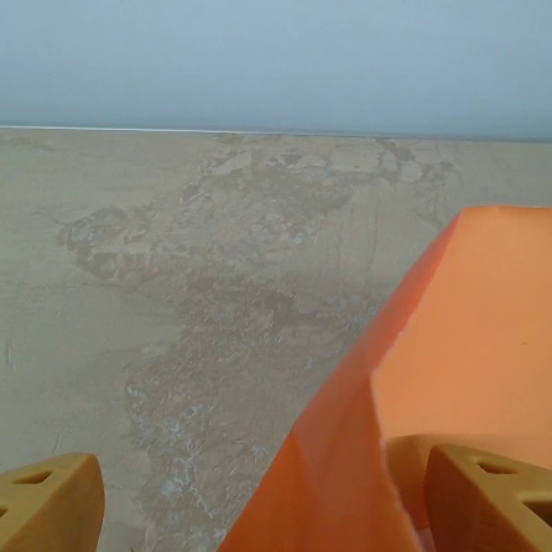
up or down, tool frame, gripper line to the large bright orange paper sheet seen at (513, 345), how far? up: 2.1cm
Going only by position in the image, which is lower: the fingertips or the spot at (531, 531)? the spot at (531, 531)
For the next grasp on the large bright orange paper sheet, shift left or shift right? right
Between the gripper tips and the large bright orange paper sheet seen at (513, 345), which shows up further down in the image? the gripper tips
